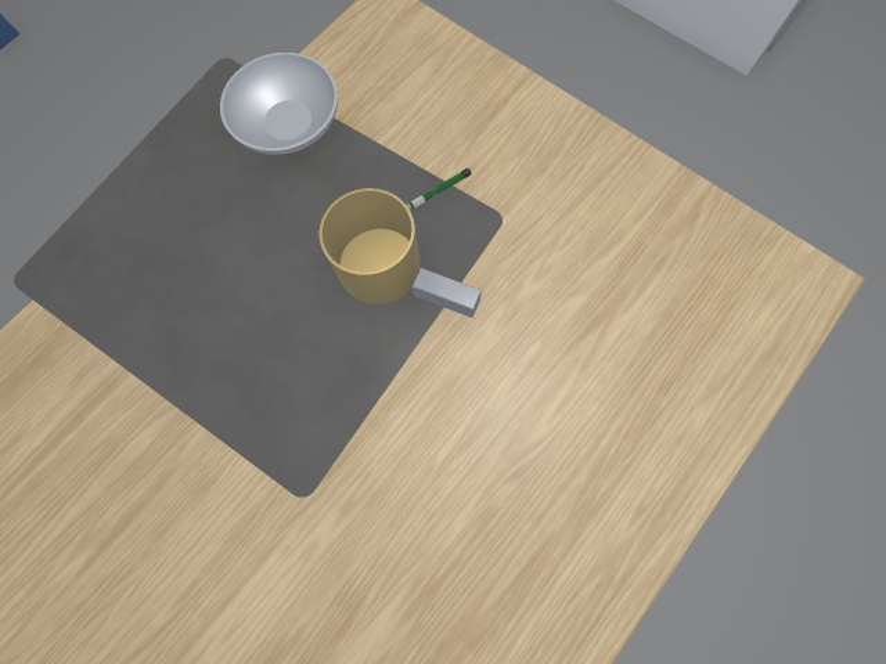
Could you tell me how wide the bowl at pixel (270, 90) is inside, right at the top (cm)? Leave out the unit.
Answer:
11.7
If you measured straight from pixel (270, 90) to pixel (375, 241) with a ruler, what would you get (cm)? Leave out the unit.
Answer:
22.0
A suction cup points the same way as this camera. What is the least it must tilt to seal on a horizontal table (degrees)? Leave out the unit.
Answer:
17
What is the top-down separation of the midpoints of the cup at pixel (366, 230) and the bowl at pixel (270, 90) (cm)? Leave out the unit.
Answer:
20.4
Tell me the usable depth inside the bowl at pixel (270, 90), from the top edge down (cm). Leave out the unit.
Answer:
3.1
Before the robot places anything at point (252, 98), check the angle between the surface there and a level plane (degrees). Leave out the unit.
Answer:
34
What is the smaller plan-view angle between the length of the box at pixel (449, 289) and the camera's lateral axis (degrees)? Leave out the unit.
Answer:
23
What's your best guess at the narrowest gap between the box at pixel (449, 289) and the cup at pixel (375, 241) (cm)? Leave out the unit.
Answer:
0.4
